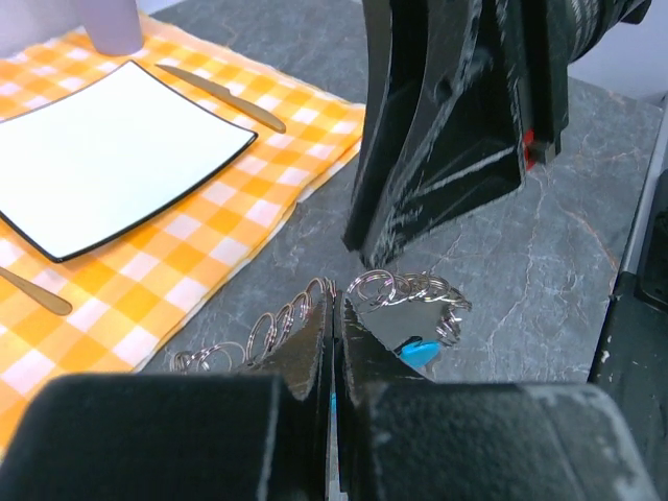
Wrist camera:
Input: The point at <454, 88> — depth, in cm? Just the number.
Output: 14.3
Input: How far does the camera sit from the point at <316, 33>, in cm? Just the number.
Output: 60.3
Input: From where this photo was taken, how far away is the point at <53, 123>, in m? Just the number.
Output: 0.414
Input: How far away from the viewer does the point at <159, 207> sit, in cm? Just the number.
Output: 35.5
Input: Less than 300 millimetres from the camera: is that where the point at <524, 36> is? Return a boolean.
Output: true
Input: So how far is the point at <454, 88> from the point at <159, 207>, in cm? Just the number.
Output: 29.1
